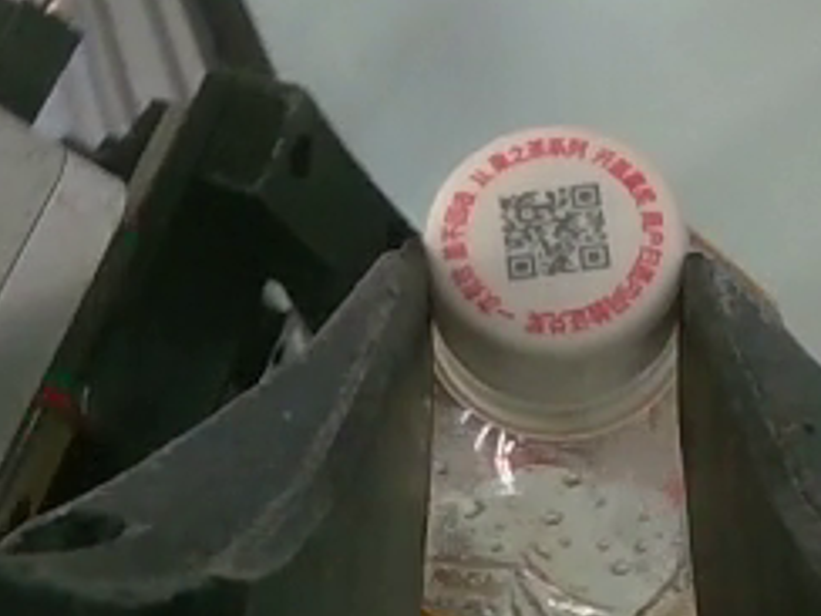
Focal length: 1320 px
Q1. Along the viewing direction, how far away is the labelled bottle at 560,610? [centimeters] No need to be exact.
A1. Roughly 18 centimeters.

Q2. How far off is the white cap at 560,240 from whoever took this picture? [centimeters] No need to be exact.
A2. Maybe 14 centimeters.

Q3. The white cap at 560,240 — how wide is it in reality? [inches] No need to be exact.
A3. 1 inch wide.

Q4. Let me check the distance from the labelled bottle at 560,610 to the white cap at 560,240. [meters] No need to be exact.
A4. About 0.07 meters apart.

